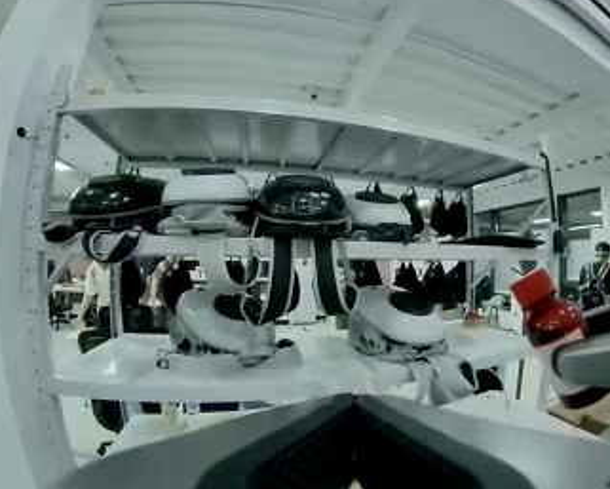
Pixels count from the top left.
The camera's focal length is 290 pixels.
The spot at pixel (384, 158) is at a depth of 1.247 m.
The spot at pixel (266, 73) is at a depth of 2.169 m.
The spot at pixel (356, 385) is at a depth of 0.837 m.
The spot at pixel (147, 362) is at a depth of 0.935 m.
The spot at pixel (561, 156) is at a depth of 2.979 m.
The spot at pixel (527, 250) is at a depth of 0.972 m.
